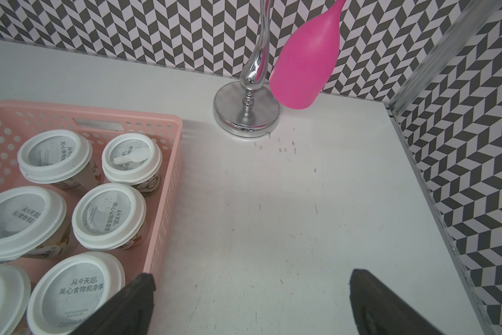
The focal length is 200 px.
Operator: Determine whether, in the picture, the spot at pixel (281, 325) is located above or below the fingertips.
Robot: below
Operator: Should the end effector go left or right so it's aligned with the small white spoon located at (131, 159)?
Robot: left
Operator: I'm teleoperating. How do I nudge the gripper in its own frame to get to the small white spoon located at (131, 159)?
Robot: 15.0 cm to the left, 3.0 cm down, 18.1 cm forward
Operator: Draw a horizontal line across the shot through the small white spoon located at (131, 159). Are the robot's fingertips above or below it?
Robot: below
